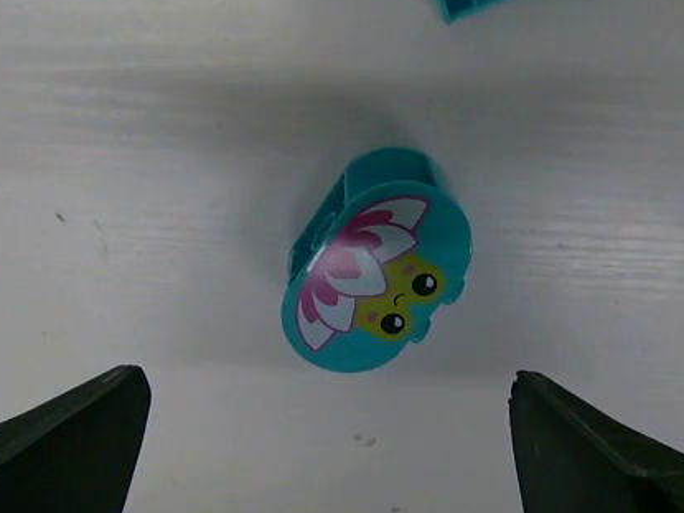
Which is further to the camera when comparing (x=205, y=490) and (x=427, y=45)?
(x=205, y=490)

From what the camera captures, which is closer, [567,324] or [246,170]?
[246,170]

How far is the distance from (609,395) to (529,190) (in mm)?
88

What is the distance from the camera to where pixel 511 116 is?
0.622 ft

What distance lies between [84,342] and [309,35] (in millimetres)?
127

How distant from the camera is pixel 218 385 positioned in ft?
0.76

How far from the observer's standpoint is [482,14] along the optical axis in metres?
0.18

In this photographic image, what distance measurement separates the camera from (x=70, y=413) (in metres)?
0.11

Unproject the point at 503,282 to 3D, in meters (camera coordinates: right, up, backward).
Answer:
(0.053, -0.009, -0.213)

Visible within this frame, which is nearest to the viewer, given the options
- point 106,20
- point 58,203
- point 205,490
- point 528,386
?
point 528,386

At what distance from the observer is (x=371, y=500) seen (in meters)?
0.26

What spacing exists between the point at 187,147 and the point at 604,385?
165mm

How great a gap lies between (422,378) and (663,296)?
0.09 metres

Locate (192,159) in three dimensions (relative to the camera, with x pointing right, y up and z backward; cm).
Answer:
(-4.4, 2.9, -19.5)

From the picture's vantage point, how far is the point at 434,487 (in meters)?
0.25

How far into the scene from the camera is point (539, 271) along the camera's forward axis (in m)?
0.21

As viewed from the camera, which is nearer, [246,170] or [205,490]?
[246,170]

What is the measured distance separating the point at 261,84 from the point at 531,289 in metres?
0.11

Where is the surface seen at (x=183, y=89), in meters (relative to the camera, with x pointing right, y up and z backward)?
(-0.044, 0.046, -0.186)

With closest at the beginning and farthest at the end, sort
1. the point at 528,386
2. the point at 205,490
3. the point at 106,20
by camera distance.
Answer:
1. the point at 528,386
2. the point at 106,20
3. the point at 205,490

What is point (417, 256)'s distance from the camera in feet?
0.57

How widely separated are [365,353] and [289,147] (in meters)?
0.06

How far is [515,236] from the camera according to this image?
0.21 meters
